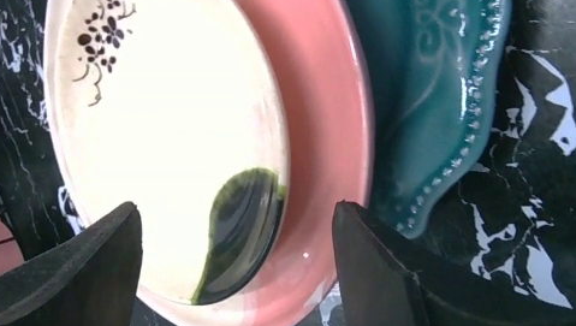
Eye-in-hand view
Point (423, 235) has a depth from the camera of 8 inches.
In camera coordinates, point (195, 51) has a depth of 8 inches.
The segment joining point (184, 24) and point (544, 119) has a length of 5 inches.
